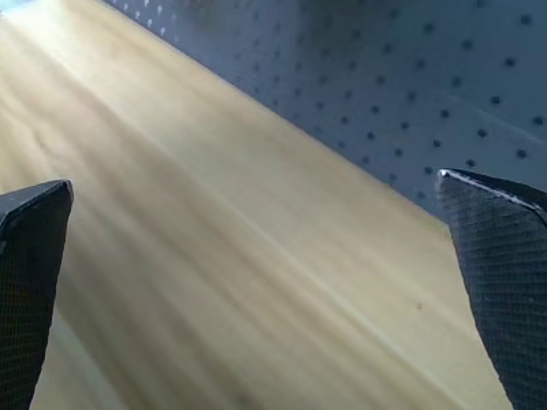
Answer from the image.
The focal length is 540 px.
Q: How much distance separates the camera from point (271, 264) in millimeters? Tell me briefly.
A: It's about 384mm away.
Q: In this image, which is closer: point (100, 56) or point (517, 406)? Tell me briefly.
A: The closer one is point (517, 406).
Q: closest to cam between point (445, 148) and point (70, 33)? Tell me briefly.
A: Point (445, 148) is in front.
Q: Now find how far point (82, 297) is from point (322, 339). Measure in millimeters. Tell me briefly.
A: It's about 162mm.
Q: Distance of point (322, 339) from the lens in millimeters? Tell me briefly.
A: About 347mm.
